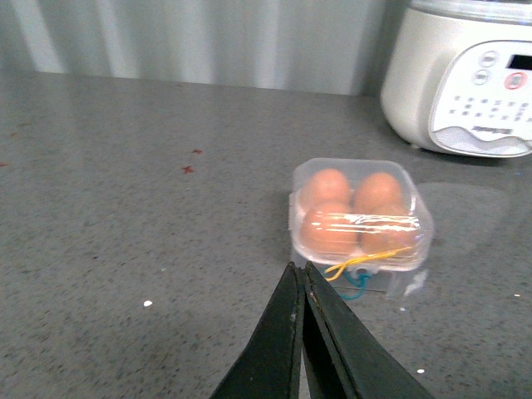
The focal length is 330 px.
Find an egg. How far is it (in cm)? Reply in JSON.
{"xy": [327, 232], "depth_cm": 23.0}
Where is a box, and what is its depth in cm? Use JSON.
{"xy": [359, 212], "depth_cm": 23.8}
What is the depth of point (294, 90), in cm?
66.6
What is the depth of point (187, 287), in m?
0.246
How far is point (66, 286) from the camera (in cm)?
24.0
